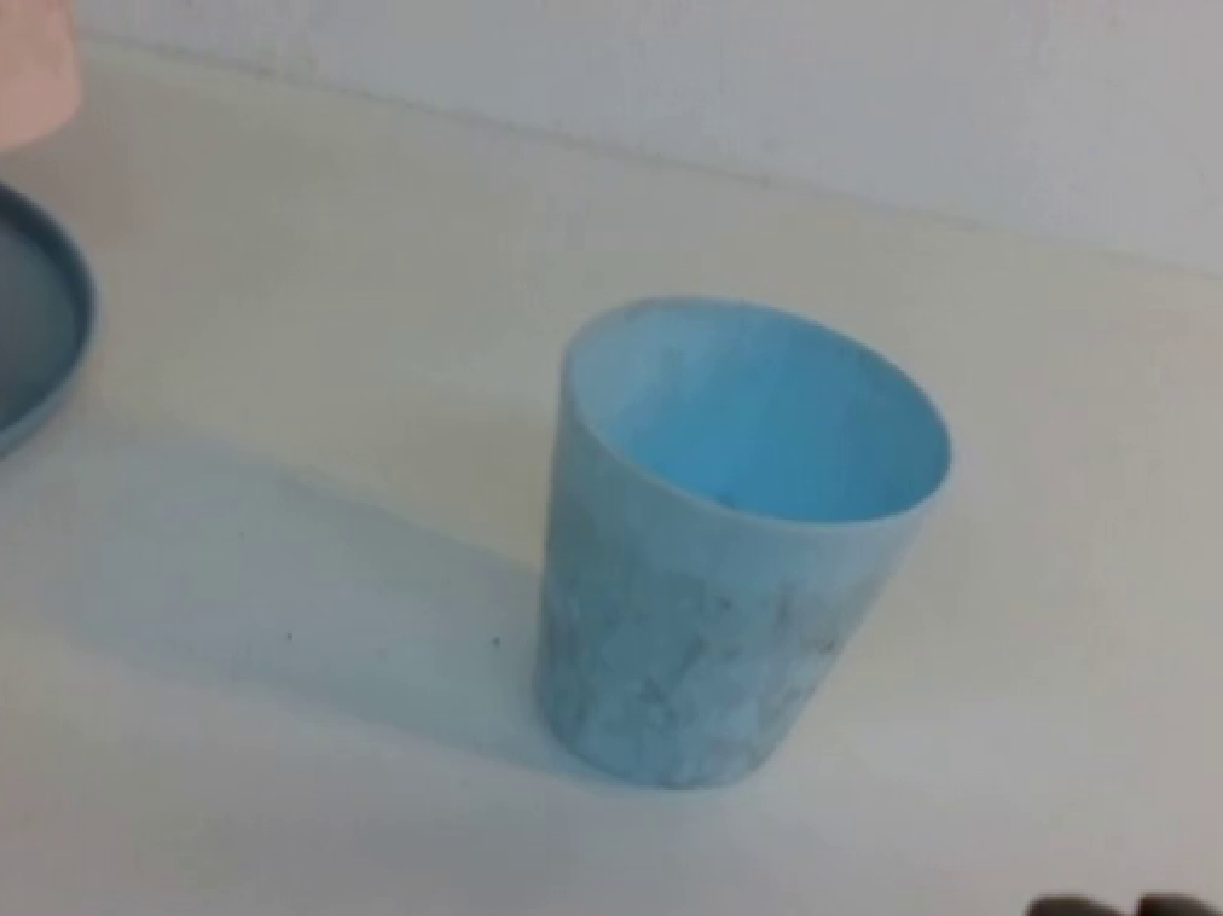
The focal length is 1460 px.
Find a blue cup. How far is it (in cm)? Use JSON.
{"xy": [740, 542], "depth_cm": 26.0}
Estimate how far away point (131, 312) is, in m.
0.422
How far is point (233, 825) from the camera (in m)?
0.297
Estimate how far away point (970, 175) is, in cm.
54.9
